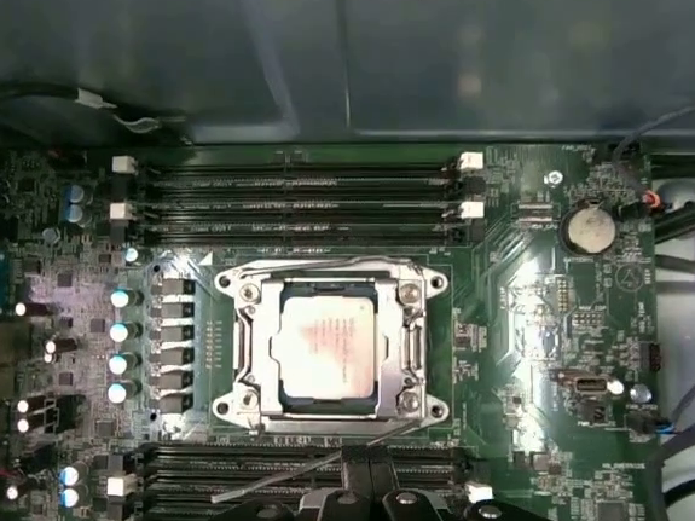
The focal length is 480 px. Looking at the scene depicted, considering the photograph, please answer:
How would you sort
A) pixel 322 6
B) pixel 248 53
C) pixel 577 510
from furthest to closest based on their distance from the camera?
pixel 577 510 → pixel 248 53 → pixel 322 6

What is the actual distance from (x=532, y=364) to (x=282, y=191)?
0.438ft

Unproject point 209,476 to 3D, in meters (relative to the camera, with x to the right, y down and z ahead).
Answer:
(-0.060, 0.094, 0.203)

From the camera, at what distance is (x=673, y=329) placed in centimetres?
22.2

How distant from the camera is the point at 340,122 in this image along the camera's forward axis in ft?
0.658

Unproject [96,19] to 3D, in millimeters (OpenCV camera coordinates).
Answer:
(-68, -65, 130)

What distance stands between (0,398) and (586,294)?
0.853 feet

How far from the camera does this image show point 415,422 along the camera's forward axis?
0.205 metres

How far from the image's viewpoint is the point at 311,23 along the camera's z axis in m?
0.131

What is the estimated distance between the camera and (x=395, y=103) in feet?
0.600

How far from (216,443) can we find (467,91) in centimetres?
17.6

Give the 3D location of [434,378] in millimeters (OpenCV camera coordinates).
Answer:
(38, 52, 208)

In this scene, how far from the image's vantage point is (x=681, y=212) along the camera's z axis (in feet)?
0.729

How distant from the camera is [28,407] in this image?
199 mm

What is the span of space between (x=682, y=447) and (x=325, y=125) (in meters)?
0.187

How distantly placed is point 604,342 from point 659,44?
0.121 metres

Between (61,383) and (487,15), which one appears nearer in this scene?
(487,15)

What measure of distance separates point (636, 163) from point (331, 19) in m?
0.160

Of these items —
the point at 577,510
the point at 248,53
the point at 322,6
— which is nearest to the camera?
the point at 322,6

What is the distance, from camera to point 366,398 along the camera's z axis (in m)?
0.203

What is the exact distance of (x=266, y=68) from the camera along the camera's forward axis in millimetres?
156

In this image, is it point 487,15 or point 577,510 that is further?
point 577,510
